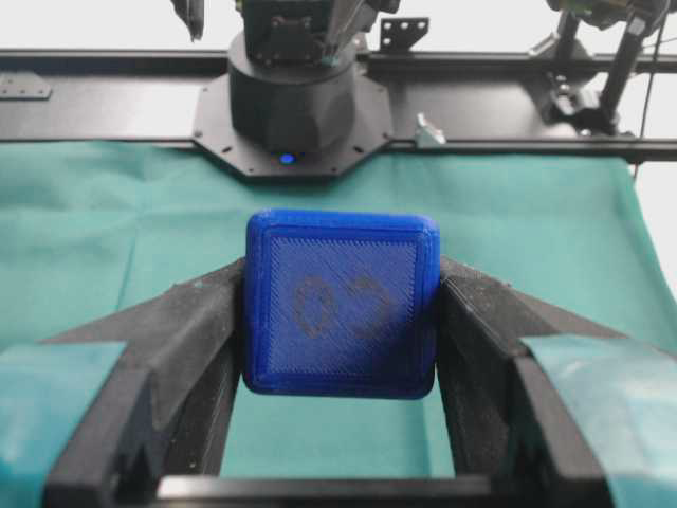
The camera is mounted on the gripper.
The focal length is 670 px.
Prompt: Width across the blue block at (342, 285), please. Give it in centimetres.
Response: 4.1 cm.

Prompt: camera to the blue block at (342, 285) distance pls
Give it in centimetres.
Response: 14.7 cm.

